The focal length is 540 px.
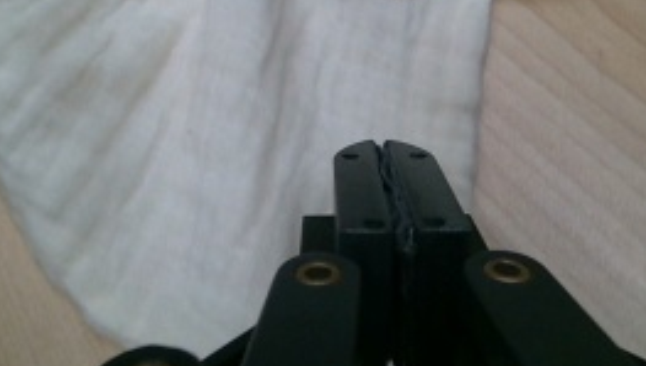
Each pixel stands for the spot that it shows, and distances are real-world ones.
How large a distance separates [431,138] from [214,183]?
5.4cm

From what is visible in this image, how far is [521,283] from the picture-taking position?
0.067 meters

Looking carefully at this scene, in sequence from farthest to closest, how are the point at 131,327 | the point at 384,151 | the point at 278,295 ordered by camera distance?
the point at 131,327
the point at 384,151
the point at 278,295

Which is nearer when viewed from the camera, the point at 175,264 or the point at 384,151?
the point at 384,151

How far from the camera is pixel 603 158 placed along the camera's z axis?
4.87 inches

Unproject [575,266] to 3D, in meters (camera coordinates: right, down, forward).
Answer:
(0.055, 0.018, 0.117)

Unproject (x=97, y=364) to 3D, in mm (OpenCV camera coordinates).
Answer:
(-50, 40, 121)

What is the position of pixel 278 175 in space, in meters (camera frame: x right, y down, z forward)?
(-0.011, -0.002, 0.130)

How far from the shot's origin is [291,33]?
143 mm

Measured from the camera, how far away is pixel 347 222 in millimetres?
77

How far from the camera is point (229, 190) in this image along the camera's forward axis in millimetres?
130

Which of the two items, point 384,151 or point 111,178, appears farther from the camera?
point 111,178

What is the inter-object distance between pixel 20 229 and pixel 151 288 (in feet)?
0.125

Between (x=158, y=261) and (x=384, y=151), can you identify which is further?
(x=158, y=261)

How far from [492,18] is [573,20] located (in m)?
0.021

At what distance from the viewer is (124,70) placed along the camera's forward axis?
0.145 m

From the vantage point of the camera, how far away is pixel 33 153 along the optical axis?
140 millimetres

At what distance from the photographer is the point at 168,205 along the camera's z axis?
0.131 m

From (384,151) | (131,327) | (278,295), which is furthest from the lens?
(131,327)

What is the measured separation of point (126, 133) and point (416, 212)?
0.090 metres

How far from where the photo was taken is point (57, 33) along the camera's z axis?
0.470ft

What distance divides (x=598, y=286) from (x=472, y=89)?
53 millimetres
